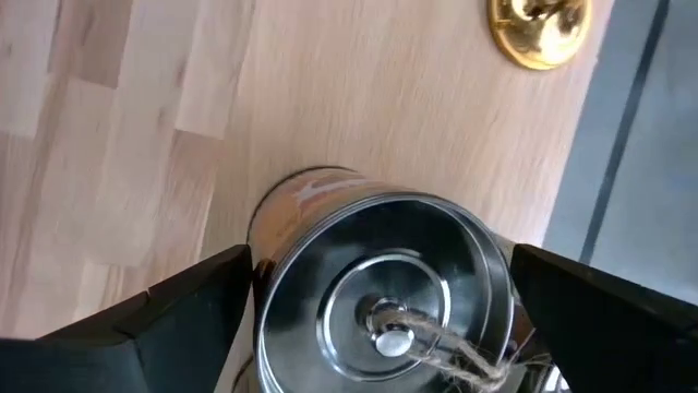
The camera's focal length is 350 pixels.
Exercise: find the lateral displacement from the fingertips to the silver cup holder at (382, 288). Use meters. 0.003 left
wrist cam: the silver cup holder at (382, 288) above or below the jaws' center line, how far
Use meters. 0.004 down
